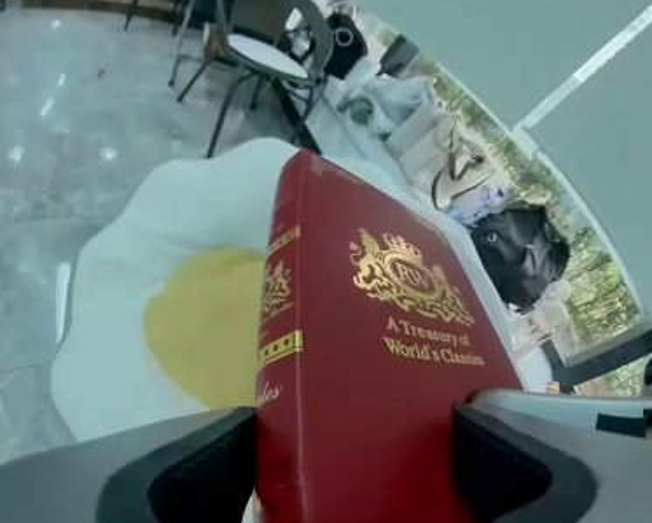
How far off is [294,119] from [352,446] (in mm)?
1602

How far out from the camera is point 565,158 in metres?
0.627

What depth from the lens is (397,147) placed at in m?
0.888

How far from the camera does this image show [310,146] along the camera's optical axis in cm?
131.2

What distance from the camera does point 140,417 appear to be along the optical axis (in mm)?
333

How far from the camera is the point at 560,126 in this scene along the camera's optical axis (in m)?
0.627

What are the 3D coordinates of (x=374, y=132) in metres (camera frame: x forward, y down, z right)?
(0.938, -0.492, 0.177)

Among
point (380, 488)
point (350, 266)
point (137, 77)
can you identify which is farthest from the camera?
point (137, 77)

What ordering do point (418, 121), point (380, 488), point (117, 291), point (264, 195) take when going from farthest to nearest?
point (418, 121), point (264, 195), point (117, 291), point (380, 488)

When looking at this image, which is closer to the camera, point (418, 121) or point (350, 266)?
point (350, 266)

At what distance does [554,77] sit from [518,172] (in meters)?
0.419

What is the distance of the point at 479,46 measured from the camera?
78.3 centimetres

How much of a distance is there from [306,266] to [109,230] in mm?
555

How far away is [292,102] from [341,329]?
1649 mm

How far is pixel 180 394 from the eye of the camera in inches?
14.51

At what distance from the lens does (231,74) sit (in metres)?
1.447

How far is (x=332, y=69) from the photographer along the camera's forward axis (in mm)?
1141

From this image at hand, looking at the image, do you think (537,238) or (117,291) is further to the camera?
(537,238)

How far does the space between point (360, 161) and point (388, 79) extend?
0.545 metres

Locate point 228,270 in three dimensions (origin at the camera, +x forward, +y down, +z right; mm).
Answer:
(533, 17, -201)

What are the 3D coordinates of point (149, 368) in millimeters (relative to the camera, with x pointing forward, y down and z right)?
(373, 168, -290)

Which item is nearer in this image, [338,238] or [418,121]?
[338,238]

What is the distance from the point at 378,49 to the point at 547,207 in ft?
3.743
